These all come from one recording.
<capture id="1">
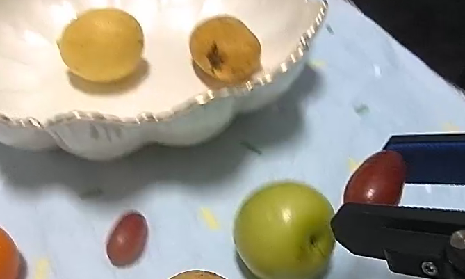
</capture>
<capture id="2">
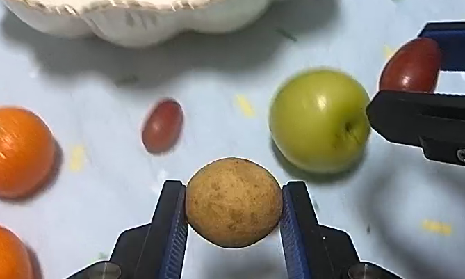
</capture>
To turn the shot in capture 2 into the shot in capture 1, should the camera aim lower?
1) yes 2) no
2

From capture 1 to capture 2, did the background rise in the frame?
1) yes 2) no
1

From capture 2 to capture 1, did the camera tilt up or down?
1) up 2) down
1

